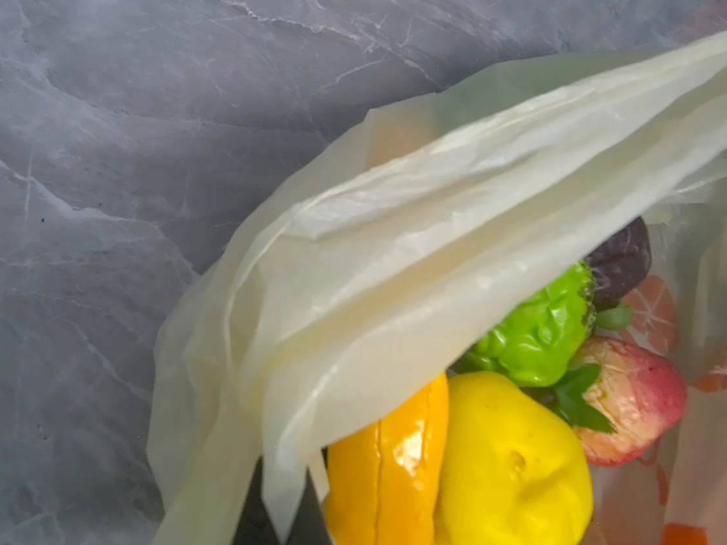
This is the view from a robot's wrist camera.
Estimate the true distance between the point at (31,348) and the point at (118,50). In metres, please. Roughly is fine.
roughly 0.15 metres

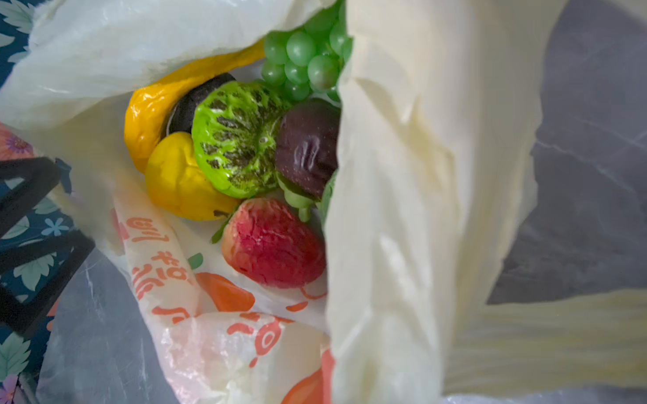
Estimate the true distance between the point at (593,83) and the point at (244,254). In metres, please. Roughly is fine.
roughly 0.20 metres

